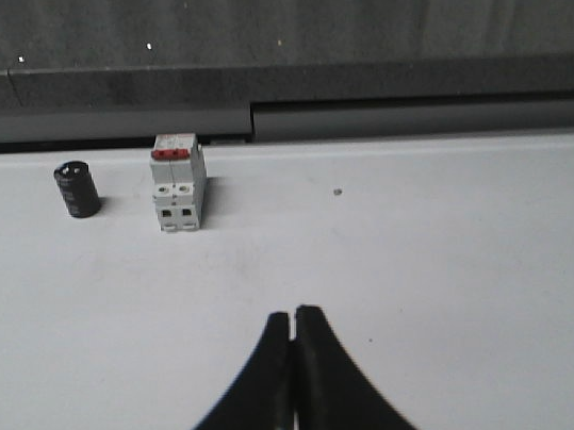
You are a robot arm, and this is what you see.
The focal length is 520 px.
Pixel (437, 133) appears at a camera distance of 62.6 cm.
Pixel (342, 308) is at a depth of 42.2 cm.
From the viewpoint of this photo, pixel (250, 63) is 54.7 cm away.
Pixel (530, 59) appears at a camera distance of 54.2 cm.
From the viewpoint of this photo, pixel (45, 205) is 54.1 cm away.
